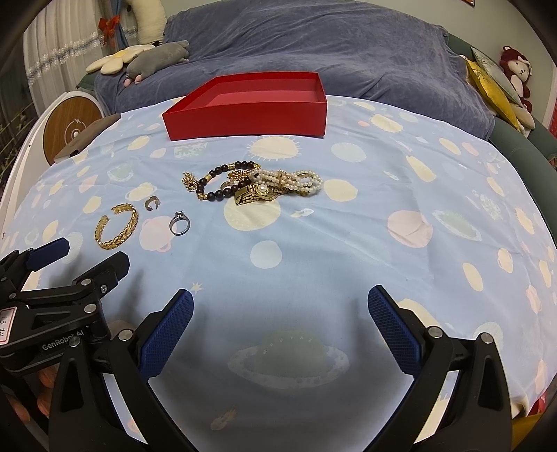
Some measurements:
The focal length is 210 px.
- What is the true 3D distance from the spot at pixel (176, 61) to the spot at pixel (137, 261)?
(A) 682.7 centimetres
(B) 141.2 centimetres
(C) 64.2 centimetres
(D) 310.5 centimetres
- (B)
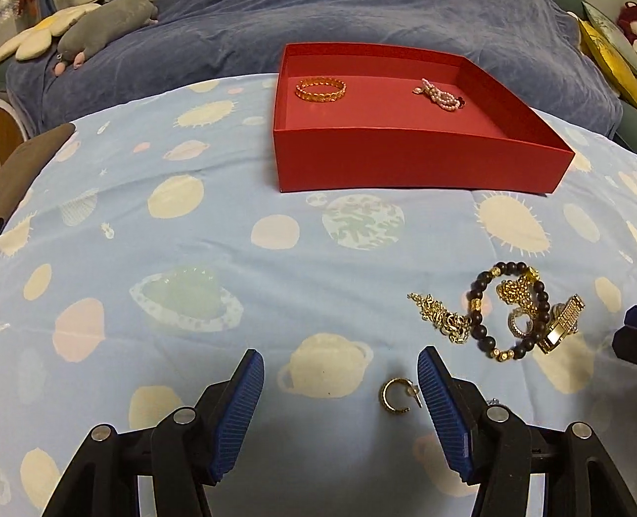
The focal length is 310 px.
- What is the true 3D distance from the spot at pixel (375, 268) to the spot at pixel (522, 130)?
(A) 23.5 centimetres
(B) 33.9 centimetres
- (A)
